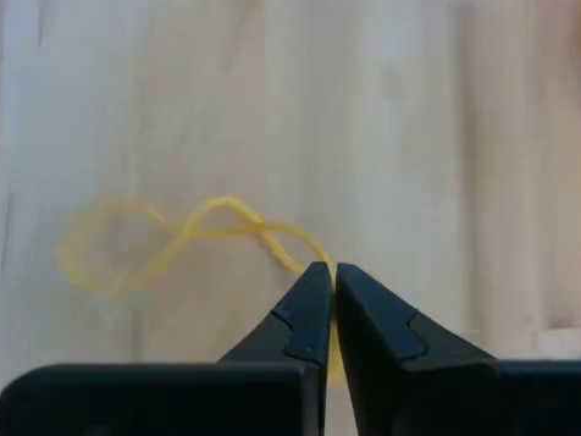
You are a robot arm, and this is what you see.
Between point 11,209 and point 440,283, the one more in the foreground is point 11,209.
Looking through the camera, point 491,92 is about 0.178 m away.
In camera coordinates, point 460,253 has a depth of 0.167 m.
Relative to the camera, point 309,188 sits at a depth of 0.153 m.
